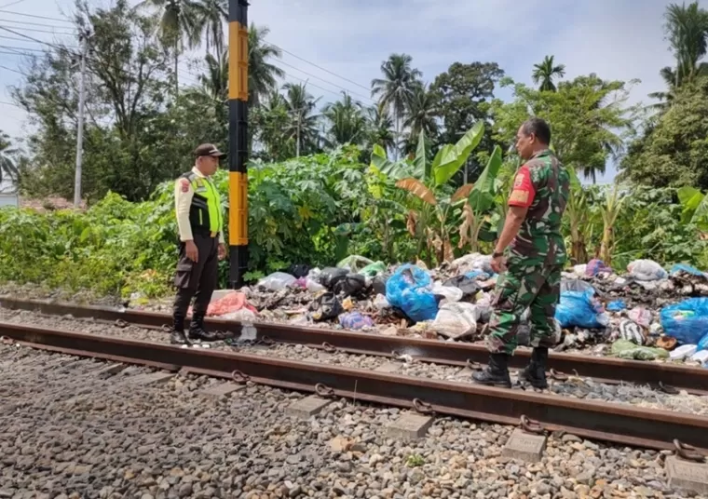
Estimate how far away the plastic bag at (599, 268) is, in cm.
828.1
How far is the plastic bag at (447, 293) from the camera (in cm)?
675.4
